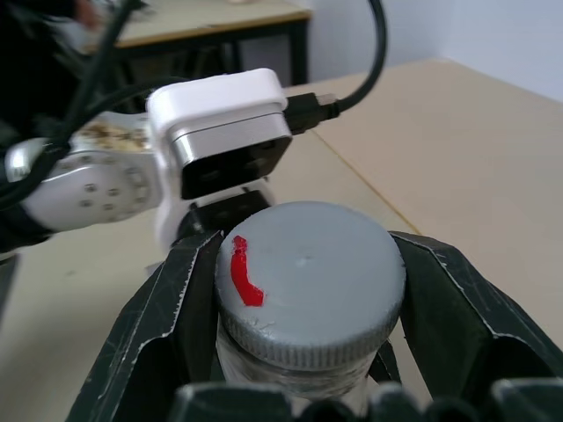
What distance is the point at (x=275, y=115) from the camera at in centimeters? 12.2 cm
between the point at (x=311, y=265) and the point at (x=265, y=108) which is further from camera The point at (x=265, y=108)
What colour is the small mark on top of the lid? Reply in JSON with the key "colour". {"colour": "red"}
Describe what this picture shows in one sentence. A black gripper holds a lidded container above a pale table, with a white robot arm and a cabled device behind it.
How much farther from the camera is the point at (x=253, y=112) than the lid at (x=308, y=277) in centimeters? 3.8 cm
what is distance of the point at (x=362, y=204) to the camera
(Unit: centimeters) 38.2 cm
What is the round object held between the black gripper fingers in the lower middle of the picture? A container with a screw-on lid
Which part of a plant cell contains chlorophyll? The chloroplast
